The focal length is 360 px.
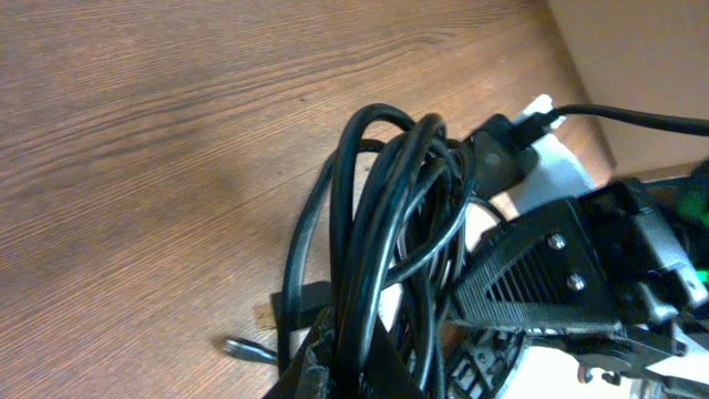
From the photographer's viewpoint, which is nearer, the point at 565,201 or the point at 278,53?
the point at 565,201

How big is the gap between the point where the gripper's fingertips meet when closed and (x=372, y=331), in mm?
22

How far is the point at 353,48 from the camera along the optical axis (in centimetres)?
40.4

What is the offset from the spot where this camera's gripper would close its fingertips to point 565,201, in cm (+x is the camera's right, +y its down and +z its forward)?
(11.1, -3.3, 9.2)

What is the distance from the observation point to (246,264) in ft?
0.960

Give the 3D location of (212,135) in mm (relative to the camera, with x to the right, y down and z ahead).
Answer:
(-118, -53, 296)

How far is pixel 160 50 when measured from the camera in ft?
0.935

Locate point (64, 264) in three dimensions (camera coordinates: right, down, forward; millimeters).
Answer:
(-186, 41, 228)

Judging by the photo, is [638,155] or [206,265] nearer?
[206,265]

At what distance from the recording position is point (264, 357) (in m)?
0.286

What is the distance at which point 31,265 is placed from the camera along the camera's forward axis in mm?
218

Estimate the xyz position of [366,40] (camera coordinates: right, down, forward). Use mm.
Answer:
(12, -186, 417)

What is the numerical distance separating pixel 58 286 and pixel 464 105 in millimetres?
478

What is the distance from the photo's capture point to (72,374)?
0.220 metres

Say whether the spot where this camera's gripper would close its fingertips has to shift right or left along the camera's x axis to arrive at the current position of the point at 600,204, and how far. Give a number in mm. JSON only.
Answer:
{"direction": "right", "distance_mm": 128}

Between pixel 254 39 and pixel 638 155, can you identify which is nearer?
pixel 254 39

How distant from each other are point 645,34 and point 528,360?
0.639m

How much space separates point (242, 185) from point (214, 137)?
1.77 inches

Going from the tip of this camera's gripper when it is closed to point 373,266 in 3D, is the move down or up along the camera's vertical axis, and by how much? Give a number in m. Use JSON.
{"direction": "up", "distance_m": 0.019}

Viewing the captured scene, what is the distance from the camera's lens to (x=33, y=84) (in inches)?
9.27

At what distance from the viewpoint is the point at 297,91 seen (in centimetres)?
35.1

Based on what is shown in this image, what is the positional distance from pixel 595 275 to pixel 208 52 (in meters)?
0.323

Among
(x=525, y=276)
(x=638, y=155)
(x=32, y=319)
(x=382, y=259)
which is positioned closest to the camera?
(x=382, y=259)

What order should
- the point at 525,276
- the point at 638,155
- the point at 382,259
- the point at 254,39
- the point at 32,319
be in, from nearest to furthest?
1. the point at 382,259
2. the point at 525,276
3. the point at 32,319
4. the point at 254,39
5. the point at 638,155

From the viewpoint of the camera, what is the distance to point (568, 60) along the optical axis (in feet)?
2.432

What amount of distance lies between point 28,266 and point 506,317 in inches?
10.91

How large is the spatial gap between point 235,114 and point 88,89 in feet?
0.341
